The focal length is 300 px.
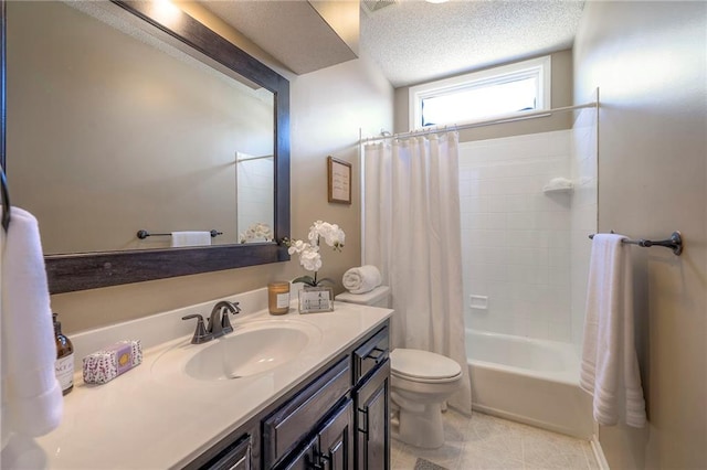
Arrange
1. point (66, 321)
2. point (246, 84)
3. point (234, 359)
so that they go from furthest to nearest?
point (246, 84)
point (234, 359)
point (66, 321)

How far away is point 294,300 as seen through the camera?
151cm

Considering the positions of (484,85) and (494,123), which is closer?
(494,123)

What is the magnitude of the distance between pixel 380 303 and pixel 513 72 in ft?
7.32

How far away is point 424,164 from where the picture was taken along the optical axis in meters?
2.03

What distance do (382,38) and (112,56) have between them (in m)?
1.78

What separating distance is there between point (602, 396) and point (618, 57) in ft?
4.73

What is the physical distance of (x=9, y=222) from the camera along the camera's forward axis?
0.41m

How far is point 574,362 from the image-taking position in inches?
80.5

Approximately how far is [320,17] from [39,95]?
3.08 ft

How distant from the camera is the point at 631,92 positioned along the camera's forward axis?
1.21 m

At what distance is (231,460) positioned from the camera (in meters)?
0.60

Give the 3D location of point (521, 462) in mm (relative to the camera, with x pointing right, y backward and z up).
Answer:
(902, -1588, -1221)

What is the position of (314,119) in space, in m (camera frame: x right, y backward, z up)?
(-0.23, -1.74, 0.68)

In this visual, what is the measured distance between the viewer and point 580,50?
201 cm

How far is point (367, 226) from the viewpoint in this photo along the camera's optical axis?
7.19 feet

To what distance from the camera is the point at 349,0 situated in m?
1.35

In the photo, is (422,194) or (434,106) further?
(434,106)

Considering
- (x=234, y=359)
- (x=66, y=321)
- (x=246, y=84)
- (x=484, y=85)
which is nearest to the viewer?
(x=66, y=321)

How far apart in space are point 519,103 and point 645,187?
1.81 metres

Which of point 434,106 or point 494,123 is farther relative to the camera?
point 434,106

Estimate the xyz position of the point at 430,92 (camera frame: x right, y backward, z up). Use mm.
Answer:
(723, -2793, 1347)

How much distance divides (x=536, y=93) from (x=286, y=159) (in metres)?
2.26
